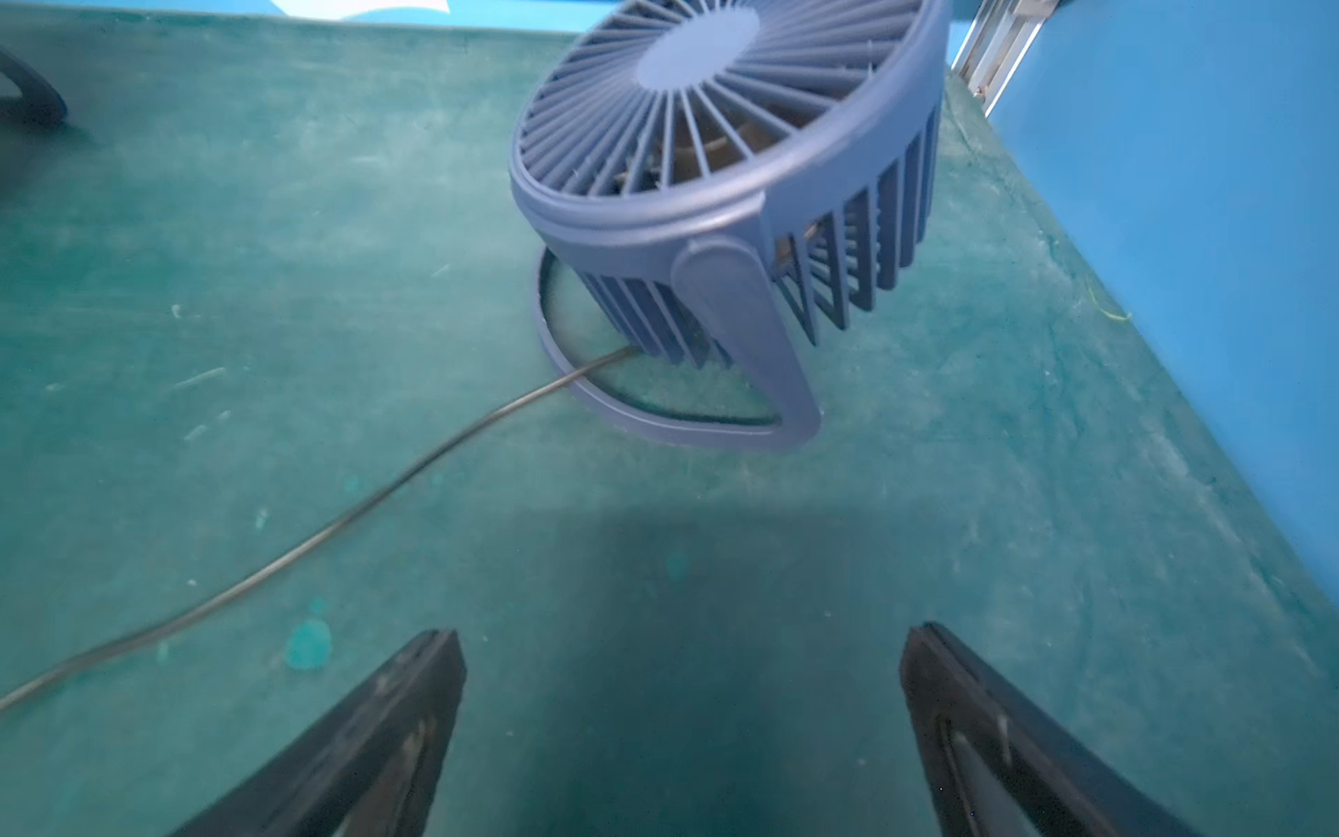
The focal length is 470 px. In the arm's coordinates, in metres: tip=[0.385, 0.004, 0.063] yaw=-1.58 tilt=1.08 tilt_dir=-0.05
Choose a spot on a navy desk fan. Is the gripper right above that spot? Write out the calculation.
Navy desk fan: pixel (725, 167)
Where the gripper would land: (673, 695)
Offset right in the picture ~ 0.003 m
Offset up in the picture ~ 0.092 m
Picture right, in the arm's axes = (cos(yaw), sin(yaw)) = (cos(-1.58), sin(-1.58)) = (-0.009, -1.000)
Picture up, in the arm's axes = (-sin(yaw), cos(yaw)) = (1.000, -0.009)
Move = offset right * picture right + offset up * picture up = 0.003 * (-0.009, -1.000) + 0.092 * (1.000, -0.009) = (0.092, -0.004) m
Goal = tip + move = (0.385, 0.004) + (0.092, -0.004) = (0.477, 0.000) m
Distance to move = sqrt(0.092**2 + (-0.004)**2) = 0.092 m
Lined up (within 0.02 m)? 0.092 >= 0.02, so no
